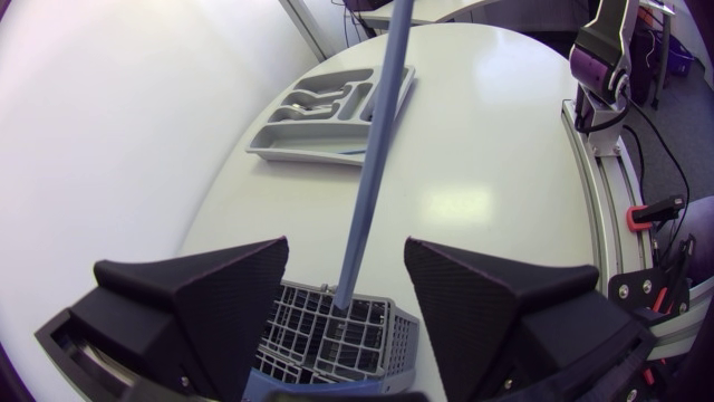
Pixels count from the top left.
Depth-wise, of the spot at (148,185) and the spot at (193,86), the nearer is the spot at (148,185).
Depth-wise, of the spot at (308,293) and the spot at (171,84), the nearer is the spot at (308,293).
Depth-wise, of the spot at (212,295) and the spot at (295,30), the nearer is the spot at (212,295).
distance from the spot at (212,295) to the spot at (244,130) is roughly 35 in
